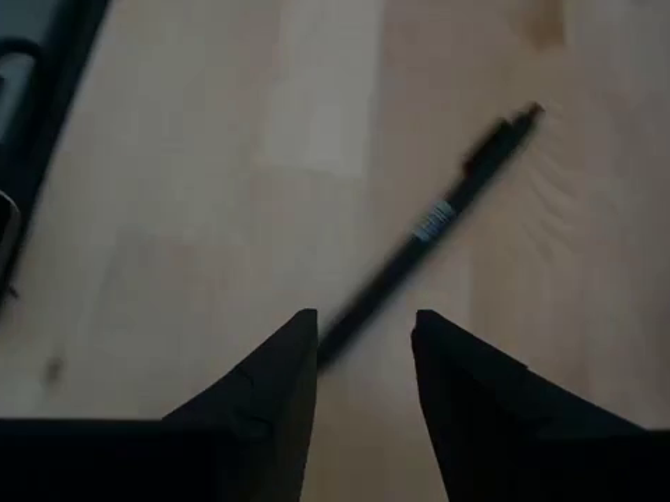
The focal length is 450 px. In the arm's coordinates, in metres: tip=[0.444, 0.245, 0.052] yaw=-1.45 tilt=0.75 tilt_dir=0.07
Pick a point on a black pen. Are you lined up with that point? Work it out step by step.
Black pen: pixel (501, 144)
Spot straight below the gripper: (345, 361)
Error right in the picture ~ 0.064 m
Error up in the picture ~ 0.086 m
Picture right, in the arm's axes = (cos(yaw), sin(yaw)) = (cos(-1.45), sin(-1.45)) = (0.121, -0.993)
Picture up, in the arm's axes = (-sin(yaw), cos(yaw)) = (0.993, 0.121)
Move = error right * picture right + error up * picture up = 0.064 * (0.121, -0.993) + 0.086 * (0.993, 0.121) = (0.093, -0.053) m
Goal = tip + move = (0.444, 0.245) + (0.093, -0.053) = (0.537, 0.192) m
Length of the move = sqrt(0.093**2 + (-0.053)**2) = 0.107 m
Lined up (within 0.02 m)? 0.107 >= 0.02, so no
